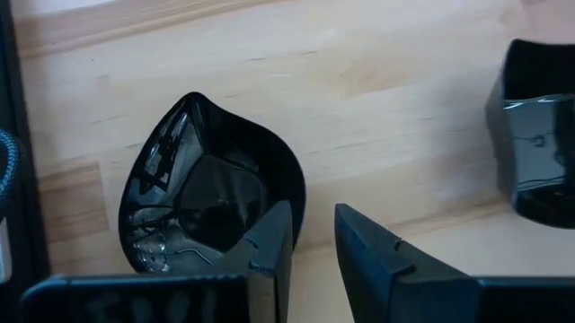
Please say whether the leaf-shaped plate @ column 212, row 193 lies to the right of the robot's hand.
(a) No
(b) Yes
(a)
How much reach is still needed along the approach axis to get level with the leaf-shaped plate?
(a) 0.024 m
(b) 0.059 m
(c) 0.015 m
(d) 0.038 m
(d)
